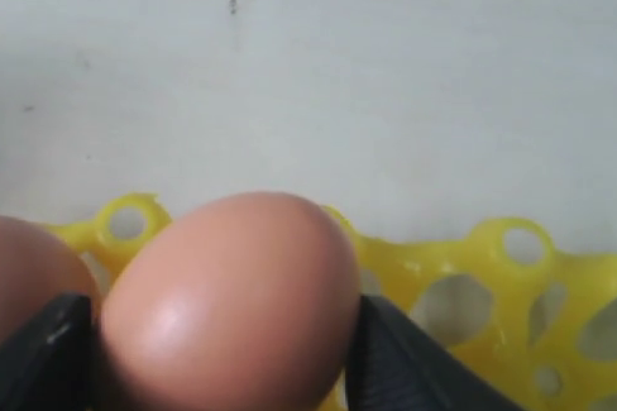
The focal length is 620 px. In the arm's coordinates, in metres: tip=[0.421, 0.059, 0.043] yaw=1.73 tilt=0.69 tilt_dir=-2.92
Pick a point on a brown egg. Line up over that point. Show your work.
Brown egg: pixel (229, 338)
Spot straight below the gripper: (224, 337)
Error right in the image ≈ 0.002 m
Error up in the image ≈ -0.002 m
Image right, in the arm's axes = (cos(yaw), sin(yaw)) = (cos(1.73), sin(1.73)) = (-0.159, 0.987)
Image up, in the arm's axes = (-sin(yaw), cos(yaw)) = (-0.987, -0.159)
Move = error right × image right + error up × image up = 0.002 × (-0.159, 0.987) + (-0.002) × (-0.987, -0.159) = (0.002, 0.002) m
Target = tip + move = (0.421, 0.059) + (0.002, 0.002) = (0.423, 0.061) m
Length of the move = √(0.002² + 0.002²) = 0.003 m
Already lined up (within 0.02 m)? 0.003 < 0.02, so yes
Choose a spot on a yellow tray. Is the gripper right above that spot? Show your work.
Yellow tray: pixel (431, 275)
Spot straight below the gripper: (224, 337)
Error right in the image ≈ 0.056 m
Error up in the image ≈ 0.021 m
Image right, in the arm's axes = (cos(yaw), sin(yaw)) = (cos(1.73), sin(1.73)) = (-0.159, 0.987)
Image up, in the arm's axes = (-sin(yaw), cos(yaw)) = (-0.987, -0.159)
Move = error right × image right + error up × image up = 0.056 × (-0.159, 0.987) + 0.021 × (-0.987, -0.159) = (-0.030, 0.052) m
Target = tip + move = (0.421, 0.059) + (-0.030, 0.052) = (0.391, 0.111) m
Length of the move = √((-0.030)² + 0.052²) = 0.060 m
Lined up (within 0.02 m)? 0.060 ≥ 0.02, so no
